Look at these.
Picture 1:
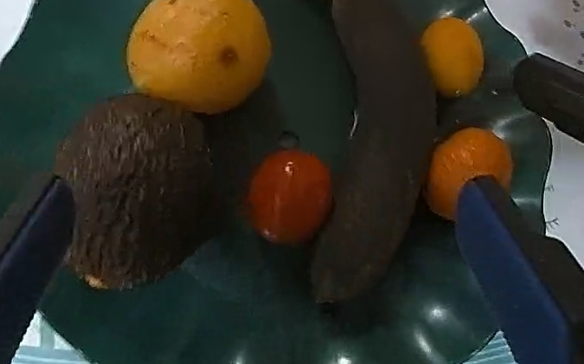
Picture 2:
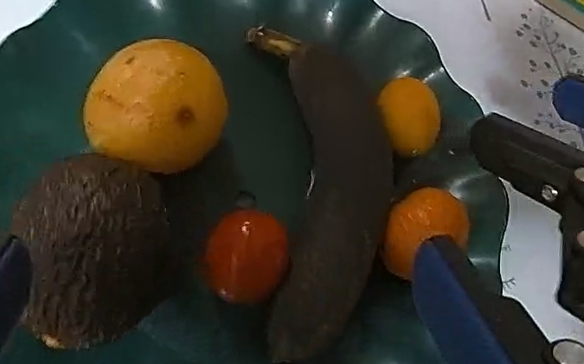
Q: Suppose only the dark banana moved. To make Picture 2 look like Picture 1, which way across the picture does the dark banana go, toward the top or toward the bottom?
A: toward the top
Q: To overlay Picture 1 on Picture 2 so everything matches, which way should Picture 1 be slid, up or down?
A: down
